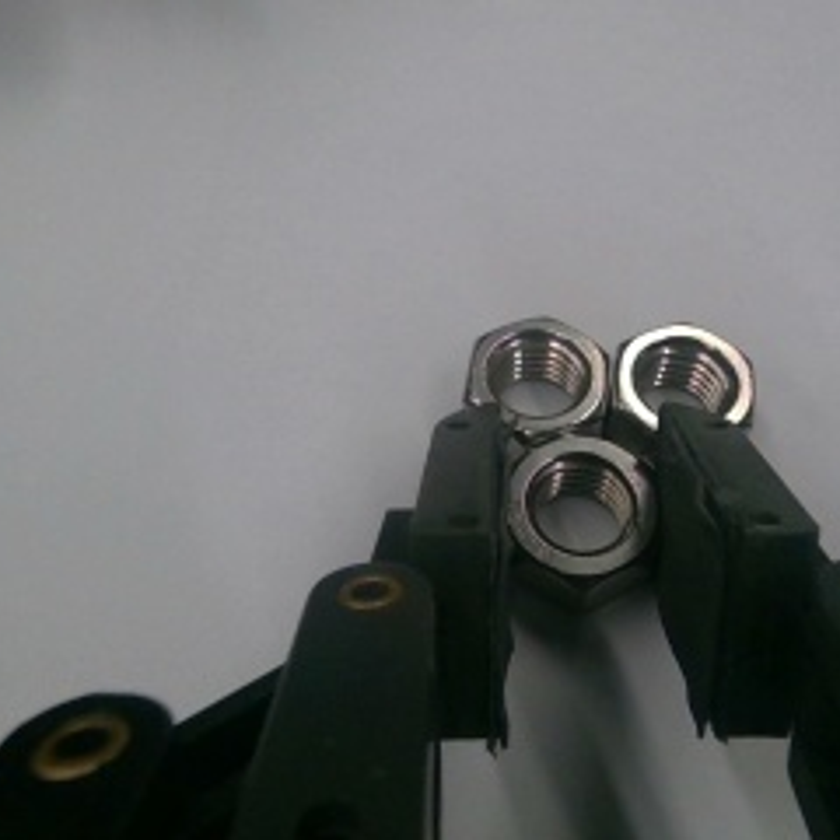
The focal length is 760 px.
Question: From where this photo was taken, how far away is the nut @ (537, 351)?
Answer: 4.1in.

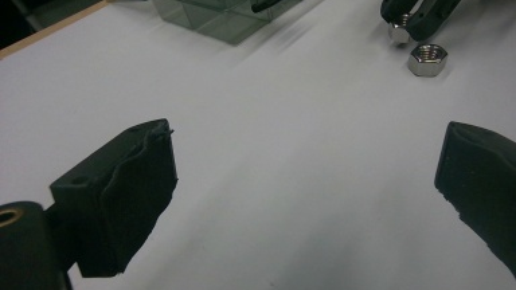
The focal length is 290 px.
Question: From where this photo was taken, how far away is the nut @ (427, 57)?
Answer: 7.8in.

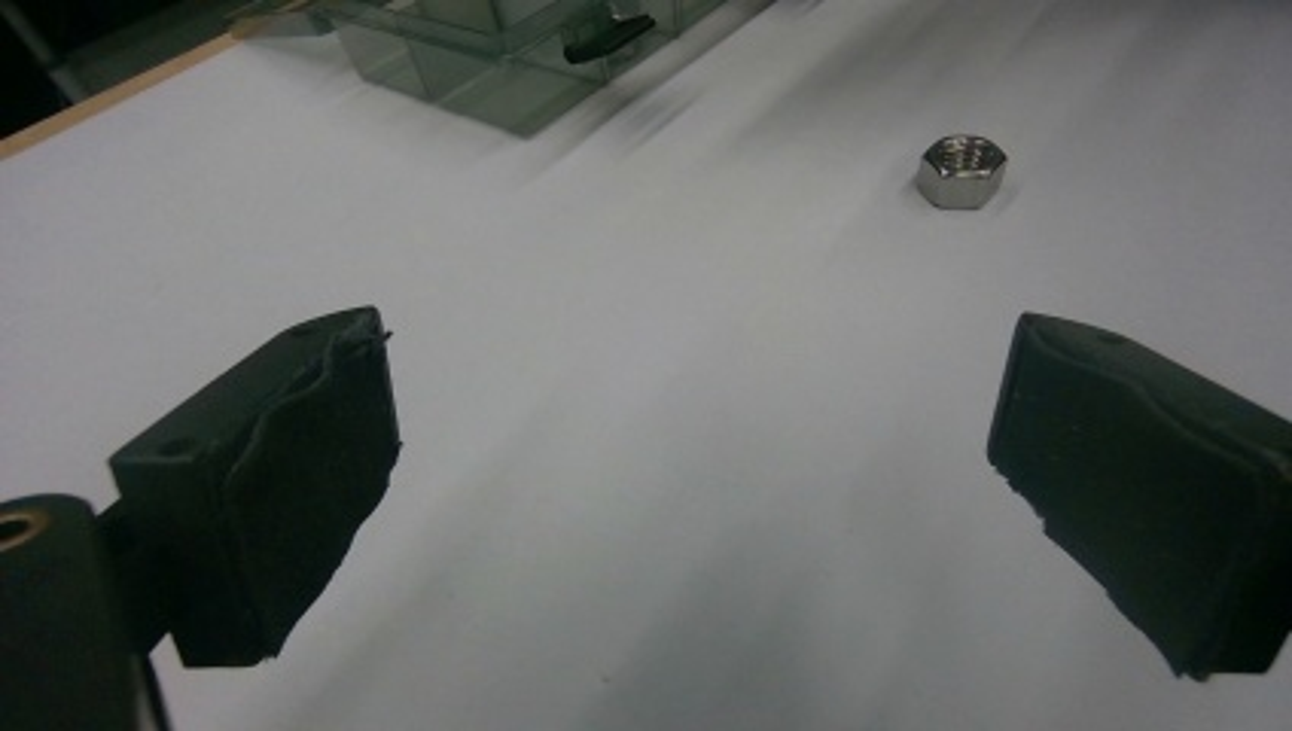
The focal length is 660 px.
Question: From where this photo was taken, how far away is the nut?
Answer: 7.8in.

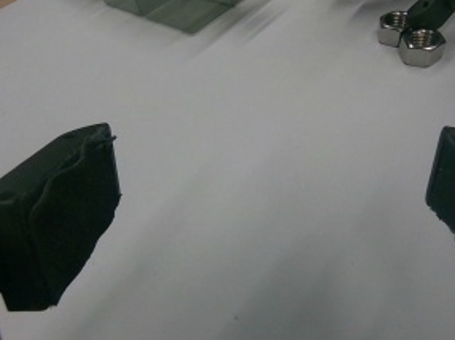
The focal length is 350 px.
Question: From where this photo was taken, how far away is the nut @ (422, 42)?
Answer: 7.7in.

